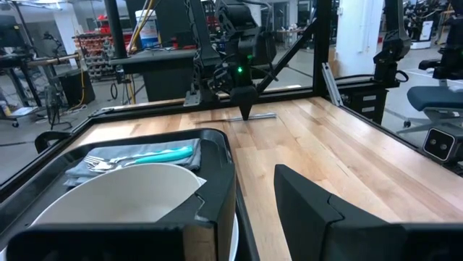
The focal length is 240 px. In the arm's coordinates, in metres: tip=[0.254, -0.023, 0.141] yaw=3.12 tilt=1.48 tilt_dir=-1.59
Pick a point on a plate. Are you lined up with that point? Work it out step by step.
Plate: at (124, 191)
Spot straight below the gripper: below the image
Gap right in the image ~ -0.180 m
Gap up in the image ~ 0.175 m
Image right, in the arm's axes = (cos(yaw), sin(yaw)) = (cos(3.12), sin(3.12)) = (-1.000, 0.022)
Image up, in the arm's axes = (-sin(yaw), cos(yaw)) = (-0.022, -1.000)
Move = gap right * image right + gap up * image up = -0.180 * (-1.000, 0.022) + 0.175 * (-0.022, -1.000) = (0.176, -0.179) m
New position = tip + move = (0.254, -0.023) + (0.176, -0.179) = (0.430, -0.202) m
Length of the move = sqrt(0.176**2 + (-0.179)**2) = 0.251 m
Lined up (within 0.02 m)? 0.251 >= 0.02, so no
